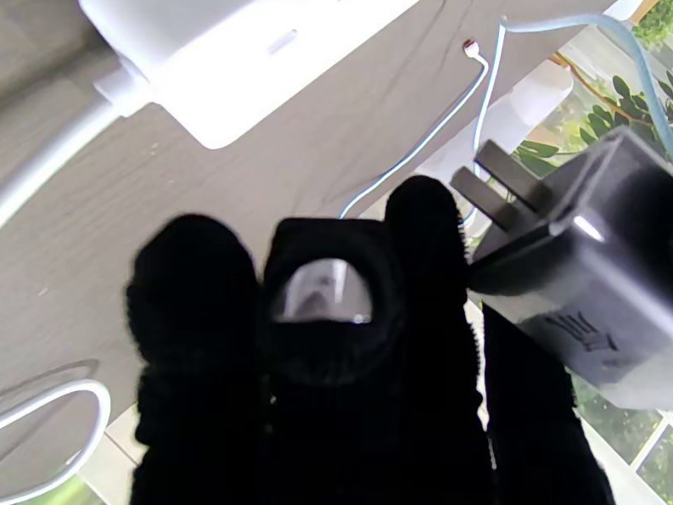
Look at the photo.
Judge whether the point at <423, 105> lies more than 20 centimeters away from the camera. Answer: Yes.
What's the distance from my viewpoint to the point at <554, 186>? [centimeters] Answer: Roughly 8.4 centimeters.
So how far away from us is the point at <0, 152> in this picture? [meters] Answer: It's 0.149 meters away.
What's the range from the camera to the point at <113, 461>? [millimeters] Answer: 534 millimeters or so.
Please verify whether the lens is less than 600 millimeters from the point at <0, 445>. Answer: Yes.
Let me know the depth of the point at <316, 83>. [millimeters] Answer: It's about 243 millimeters away.
